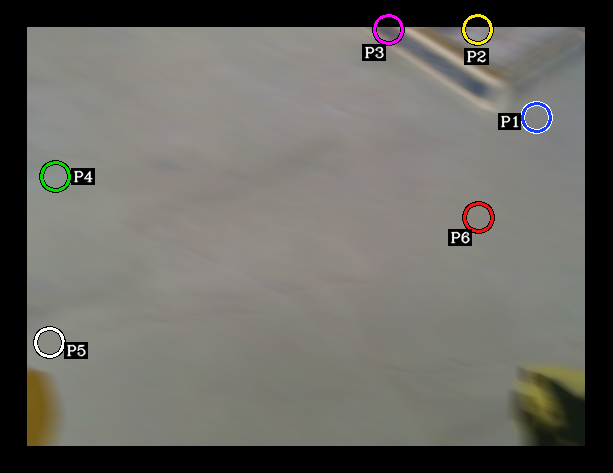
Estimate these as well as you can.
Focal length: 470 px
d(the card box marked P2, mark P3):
4.4 cm.
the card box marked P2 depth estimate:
22.0 cm.
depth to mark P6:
18.3 cm.
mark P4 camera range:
20.9 cm.
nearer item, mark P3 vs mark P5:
Mark P5.
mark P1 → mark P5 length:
21.9 cm.
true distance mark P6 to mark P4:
18.5 cm.
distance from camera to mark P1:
21.0 cm.
